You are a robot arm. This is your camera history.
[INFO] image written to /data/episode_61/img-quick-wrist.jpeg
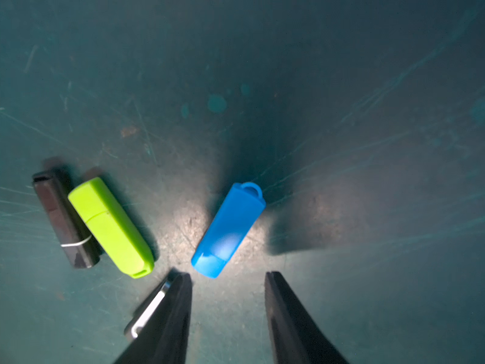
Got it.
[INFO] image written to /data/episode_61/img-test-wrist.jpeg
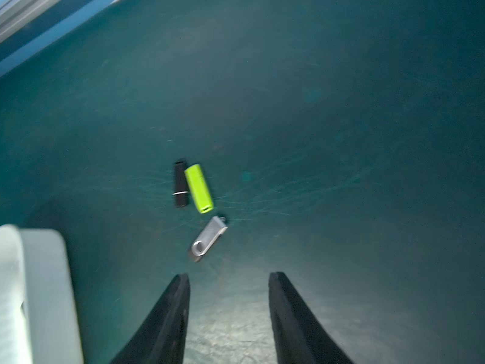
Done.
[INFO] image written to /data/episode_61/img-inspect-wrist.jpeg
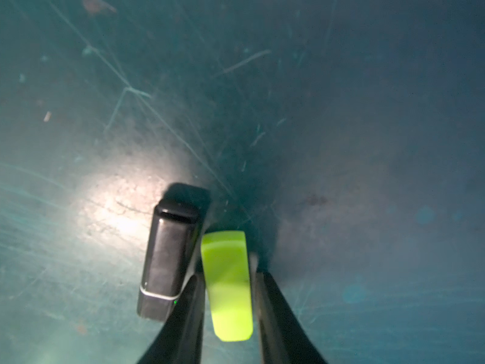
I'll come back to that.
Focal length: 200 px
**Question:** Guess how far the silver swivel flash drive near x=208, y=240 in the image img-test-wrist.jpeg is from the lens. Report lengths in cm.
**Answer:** 25.2 cm

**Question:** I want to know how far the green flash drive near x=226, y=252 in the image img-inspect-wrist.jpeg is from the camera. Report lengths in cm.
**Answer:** 8.2 cm

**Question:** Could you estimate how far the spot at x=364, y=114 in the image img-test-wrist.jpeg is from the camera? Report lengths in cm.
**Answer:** 23.8 cm

